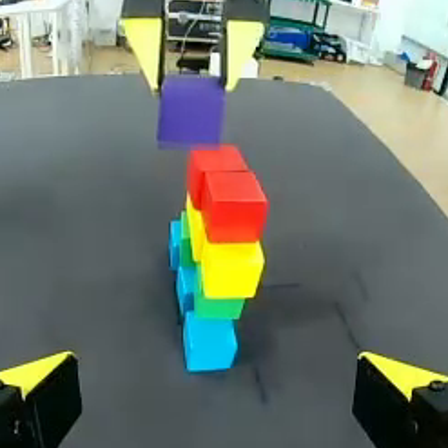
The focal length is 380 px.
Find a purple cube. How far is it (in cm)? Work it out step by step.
Location: (189, 97)
Opposite edges: (160, 110), (224, 110)
Span in pixels = 224 - 160 = 64 px
True span ≈ 3.0 cm
Distance from the camera = focal length * true span / span in pixels = 380 * 3.0 / 64 = 17.8 cm
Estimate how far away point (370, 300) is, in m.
0.317
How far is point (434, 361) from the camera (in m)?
0.268
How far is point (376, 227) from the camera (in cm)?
40.1
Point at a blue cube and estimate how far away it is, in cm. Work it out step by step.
Location: (209, 338)
Opposite edges: (184, 341), (236, 341)
Span in pixels = 236 - 184 = 52 px
True span ≈ 3.3 cm
Distance from the camera = focal length * true span / span in pixels = 380 * 3.3 / 52 = 24.1 cm
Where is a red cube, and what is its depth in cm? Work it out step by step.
Location: (233, 193)
Opposite edges: (234, 173), (234, 242)
Span in pixels = 242 - 173 = 69 px
True span ≈ 3.9 cm
Distance from the camera = focal length * true span / span in pixels = 380 * 3.9 / 69 = 21.5 cm
